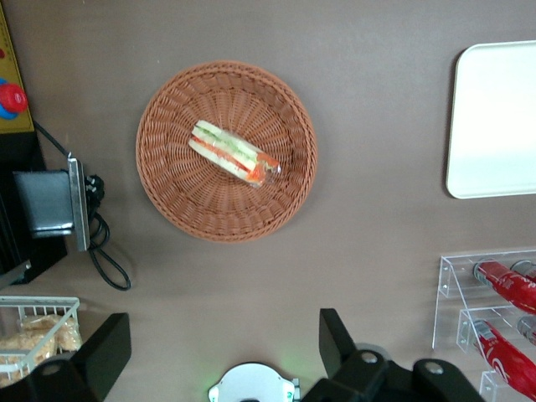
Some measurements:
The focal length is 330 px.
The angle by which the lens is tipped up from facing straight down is 15 degrees.
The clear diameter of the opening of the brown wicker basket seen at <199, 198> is 275 mm.
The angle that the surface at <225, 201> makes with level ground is 2 degrees.
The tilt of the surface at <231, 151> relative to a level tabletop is 42 degrees.
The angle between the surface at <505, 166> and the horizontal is 1 degree.
